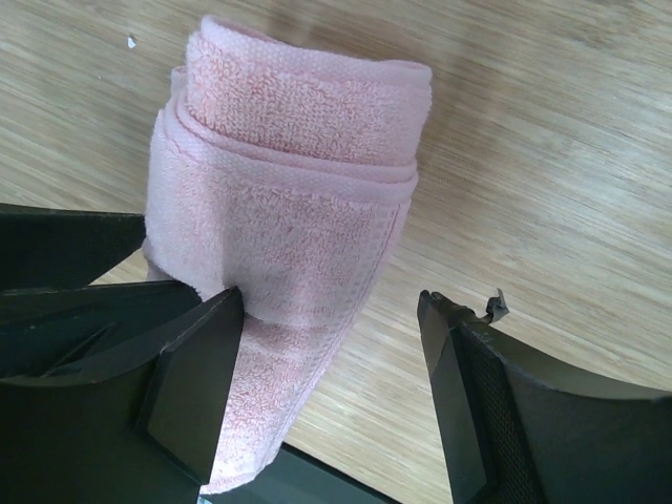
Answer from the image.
<question>Left/right offset of the towel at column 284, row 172 with respect to the end effector in cm?</question>
<answer>It's 1.3 cm left.</answer>
<question>Find the distance between the towel and the camera. (Unit: cm)</question>
<answer>The depth is 12.0 cm.</answer>
